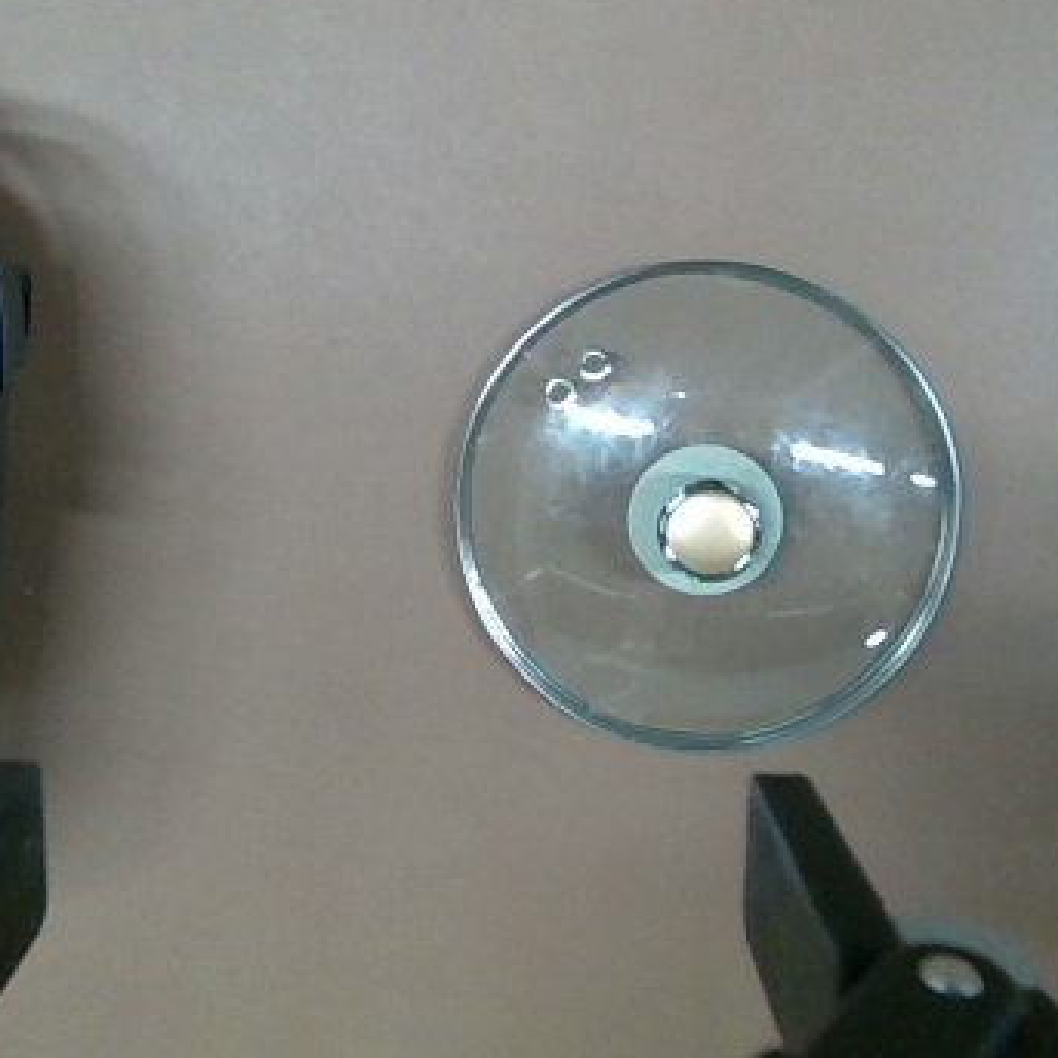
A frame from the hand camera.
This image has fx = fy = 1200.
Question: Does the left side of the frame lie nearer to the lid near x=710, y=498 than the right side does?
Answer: no

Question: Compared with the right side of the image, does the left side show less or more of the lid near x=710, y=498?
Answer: less

